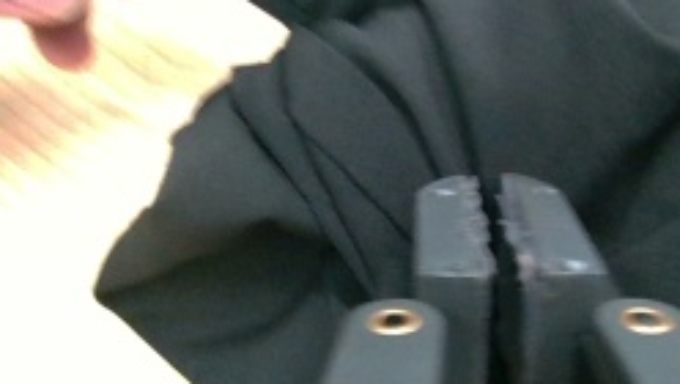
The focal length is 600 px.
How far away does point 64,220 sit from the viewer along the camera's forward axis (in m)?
0.172

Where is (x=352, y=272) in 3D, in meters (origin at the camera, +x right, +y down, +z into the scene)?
(0.003, 0.014, 0.106)

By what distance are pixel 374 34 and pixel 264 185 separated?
0.038m

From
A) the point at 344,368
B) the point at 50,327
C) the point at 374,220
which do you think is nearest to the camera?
the point at 344,368

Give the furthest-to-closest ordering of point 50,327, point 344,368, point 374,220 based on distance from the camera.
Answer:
point 50,327 > point 374,220 > point 344,368

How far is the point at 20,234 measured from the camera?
6.79 inches

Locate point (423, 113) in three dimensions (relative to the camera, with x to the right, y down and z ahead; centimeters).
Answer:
(1.6, -1.4, 10.9)

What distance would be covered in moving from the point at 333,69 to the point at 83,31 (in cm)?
7.5

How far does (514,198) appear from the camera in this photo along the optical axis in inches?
3.66

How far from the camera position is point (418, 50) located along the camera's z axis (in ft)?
0.374

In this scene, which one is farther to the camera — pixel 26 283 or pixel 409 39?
pixel 26 283

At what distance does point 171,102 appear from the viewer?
19.3cm

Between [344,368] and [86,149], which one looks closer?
[344,368]

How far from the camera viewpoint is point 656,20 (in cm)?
10.1

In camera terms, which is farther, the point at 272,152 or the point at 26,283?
the point at 26,283

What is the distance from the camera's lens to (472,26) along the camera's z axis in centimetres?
10.9

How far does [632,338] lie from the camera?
0.202 feet

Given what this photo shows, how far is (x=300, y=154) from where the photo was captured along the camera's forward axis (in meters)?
0.109

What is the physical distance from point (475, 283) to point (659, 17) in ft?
0.214

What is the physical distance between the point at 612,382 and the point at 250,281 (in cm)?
6.8

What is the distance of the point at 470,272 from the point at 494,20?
0.056 meters

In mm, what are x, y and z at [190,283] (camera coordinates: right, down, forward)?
(-27, 17, 115)

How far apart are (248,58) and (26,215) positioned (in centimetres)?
7.8
